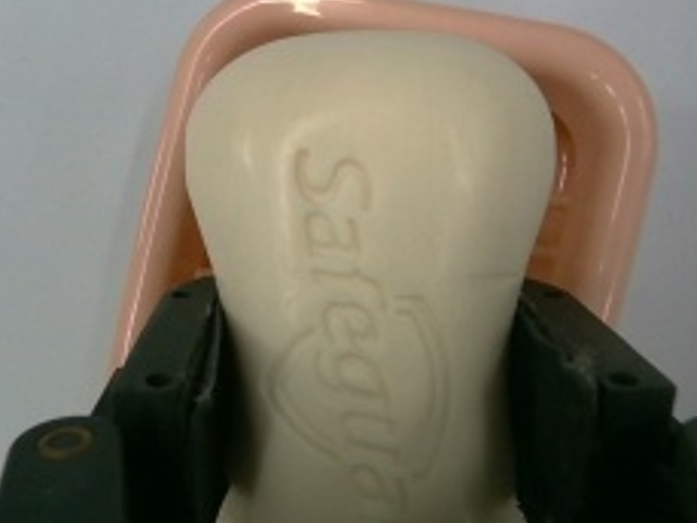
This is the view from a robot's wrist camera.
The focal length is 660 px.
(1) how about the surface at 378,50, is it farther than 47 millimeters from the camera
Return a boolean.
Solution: true
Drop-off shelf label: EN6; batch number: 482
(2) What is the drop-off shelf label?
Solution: It is EN6.
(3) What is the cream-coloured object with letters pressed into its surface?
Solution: It is a bar of soap.
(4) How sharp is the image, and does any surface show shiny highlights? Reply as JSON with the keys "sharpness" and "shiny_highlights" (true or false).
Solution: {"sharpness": "slightly soft", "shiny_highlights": true}
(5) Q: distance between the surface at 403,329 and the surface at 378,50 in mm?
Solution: 33
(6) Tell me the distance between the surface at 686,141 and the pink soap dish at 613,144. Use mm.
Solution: 39
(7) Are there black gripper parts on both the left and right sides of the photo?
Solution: Yes, black gripper parts show on both sides.
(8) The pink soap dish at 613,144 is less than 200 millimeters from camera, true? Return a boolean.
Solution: true
